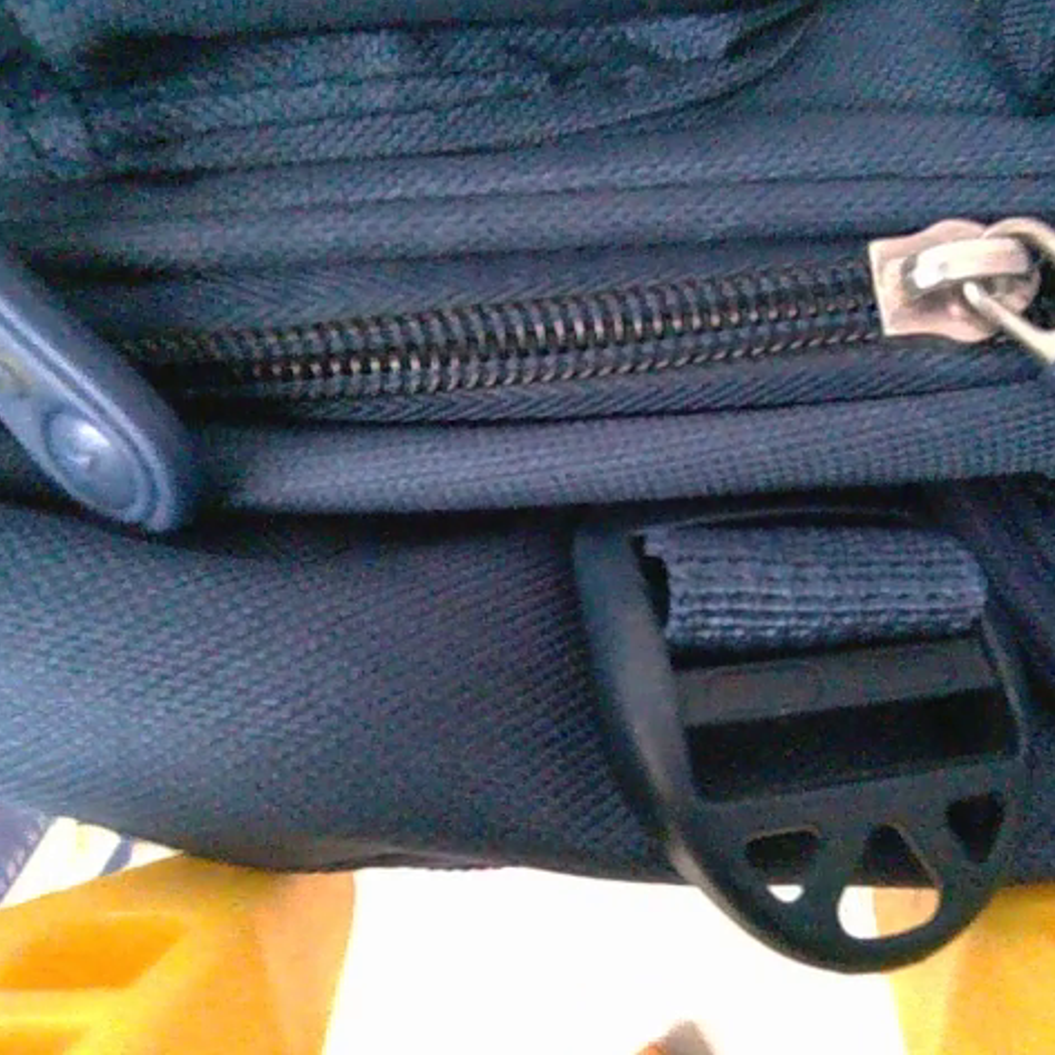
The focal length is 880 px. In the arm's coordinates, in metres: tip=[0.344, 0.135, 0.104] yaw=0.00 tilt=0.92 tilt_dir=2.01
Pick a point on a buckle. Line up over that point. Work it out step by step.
Buckle: pixel (825, 754)
Spot straight below the gripper: (618, 860)
Gap right in the picture ≈ 0.027 m
Gap up in the picture ≈ 0.009 m
Picture right, in the arm's axes = (cos(yaw), sin(yaw)) = (cos(0.00), sin(0.00)) = (1.000, 0.000)
Picture up, in the arm's axes = (-sin(yaw), cos(yaw)) = (0.000, 1.000)
Move = gap right · picture right + gap up · picture up = 0.027 · (1.000, 0.000) + 0.009 · (0.000, 1.000) = (0.027, 0.009) m
Goal = tip + move = (0.344, 0.135) + (0.027, 0.009) = (0.371, 0.144) m
Distance to move = √(0.027² + 0.009²) = 0.028 m
Lined up before moving (within 0.02 m)? 0.028 ≥ 0.02, so no
